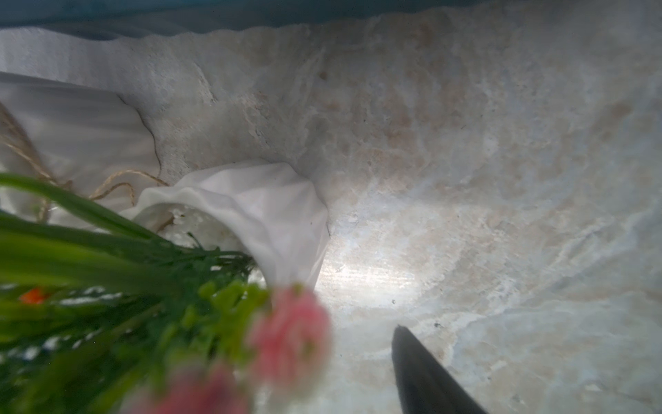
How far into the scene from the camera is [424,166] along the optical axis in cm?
13.6

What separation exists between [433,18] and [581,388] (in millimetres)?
234

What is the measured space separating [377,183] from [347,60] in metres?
0.067

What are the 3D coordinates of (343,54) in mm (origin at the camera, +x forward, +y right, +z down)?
(129, 14, -79)

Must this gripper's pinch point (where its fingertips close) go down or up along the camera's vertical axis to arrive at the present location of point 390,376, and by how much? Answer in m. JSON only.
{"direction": "down", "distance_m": 0.071}

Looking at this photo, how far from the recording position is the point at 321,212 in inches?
5.80

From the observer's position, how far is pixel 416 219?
0.478 feet

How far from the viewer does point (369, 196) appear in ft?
0.485

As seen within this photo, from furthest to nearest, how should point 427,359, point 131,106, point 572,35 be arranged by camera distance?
point 131,106
point 572,35
point 427,359

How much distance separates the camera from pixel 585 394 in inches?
6.05

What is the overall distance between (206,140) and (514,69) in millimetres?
179

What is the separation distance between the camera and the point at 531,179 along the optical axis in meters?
0.126

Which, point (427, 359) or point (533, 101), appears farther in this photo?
point (533, 101)

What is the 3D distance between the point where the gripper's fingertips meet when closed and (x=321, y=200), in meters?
0.080

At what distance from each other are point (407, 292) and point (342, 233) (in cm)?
5.9

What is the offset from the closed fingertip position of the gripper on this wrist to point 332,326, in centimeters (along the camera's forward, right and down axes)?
(8.4, 1.0, 3.5)

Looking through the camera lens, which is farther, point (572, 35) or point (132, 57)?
point (132, 57)

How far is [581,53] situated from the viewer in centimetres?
10.8

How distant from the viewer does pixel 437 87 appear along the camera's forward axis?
123 millimetres

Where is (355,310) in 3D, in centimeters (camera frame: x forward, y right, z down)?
(17.2, 2.8, 7.1)

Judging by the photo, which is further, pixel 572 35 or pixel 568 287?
pixel 568 287

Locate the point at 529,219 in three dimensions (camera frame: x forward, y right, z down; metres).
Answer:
(0.132, 0.121, 0.006)

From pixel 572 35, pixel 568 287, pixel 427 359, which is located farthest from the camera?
pixel 568 287

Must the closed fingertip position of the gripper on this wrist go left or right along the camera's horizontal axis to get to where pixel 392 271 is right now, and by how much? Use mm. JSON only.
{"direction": "right", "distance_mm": 49}

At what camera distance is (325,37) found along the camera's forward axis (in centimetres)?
12.9

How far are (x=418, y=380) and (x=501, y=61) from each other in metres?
0.138

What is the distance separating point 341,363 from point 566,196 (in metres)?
0.179
